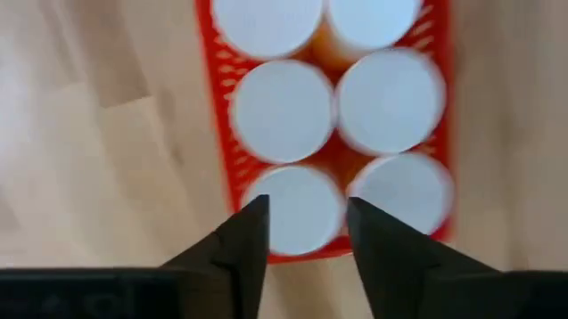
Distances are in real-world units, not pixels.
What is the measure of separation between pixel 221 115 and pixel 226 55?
28 mm

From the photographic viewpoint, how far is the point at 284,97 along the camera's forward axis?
0.406ft

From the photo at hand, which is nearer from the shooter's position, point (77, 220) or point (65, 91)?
point (65, 91)

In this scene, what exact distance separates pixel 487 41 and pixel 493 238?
0.444 feet

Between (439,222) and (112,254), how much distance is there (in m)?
0.227

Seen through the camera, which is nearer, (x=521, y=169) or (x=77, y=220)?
(x=521, y=169)

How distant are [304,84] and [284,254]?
0.262ft

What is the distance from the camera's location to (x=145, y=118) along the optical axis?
0.650 ft

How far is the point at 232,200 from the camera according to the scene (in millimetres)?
147

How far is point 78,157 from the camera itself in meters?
0.206

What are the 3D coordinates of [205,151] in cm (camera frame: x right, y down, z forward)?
(-5.4, -0.5, 20.1)

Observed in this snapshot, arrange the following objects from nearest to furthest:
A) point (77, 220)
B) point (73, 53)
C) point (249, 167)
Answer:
point (249, 167), point (73, 53), point (77, 220)

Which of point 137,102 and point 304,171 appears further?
point 137,102

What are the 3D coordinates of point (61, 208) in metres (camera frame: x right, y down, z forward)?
(-0.167, 0.036, 0.215)

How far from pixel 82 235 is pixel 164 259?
0.214ft

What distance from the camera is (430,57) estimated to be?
0.139m

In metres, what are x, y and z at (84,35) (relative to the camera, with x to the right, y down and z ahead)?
(-0.131, -0.081, 0.189)

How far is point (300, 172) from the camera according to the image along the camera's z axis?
0.426 ft

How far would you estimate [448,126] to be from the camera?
13.7 centimetres

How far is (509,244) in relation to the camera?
0.671 ft

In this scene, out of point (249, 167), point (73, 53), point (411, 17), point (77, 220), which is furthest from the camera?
point (77, 220)

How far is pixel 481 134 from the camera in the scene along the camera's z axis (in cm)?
18.9

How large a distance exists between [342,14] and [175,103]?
12.8 cm
